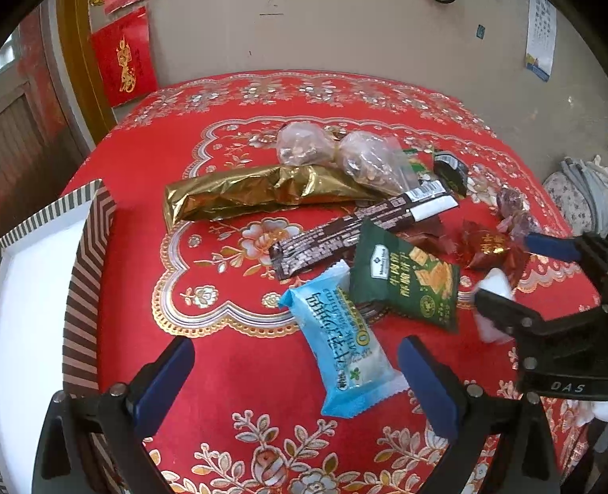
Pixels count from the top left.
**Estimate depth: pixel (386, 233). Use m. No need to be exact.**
0.15

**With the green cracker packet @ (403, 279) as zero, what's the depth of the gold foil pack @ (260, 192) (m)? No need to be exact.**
0.03

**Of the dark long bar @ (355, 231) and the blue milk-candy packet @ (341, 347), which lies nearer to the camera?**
blue milk-candy packet

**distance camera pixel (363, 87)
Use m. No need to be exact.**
0.42

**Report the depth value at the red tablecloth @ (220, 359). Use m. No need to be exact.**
0.12

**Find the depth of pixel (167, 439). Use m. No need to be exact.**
0.09

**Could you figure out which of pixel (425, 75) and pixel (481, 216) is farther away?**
pixel (425, 75)

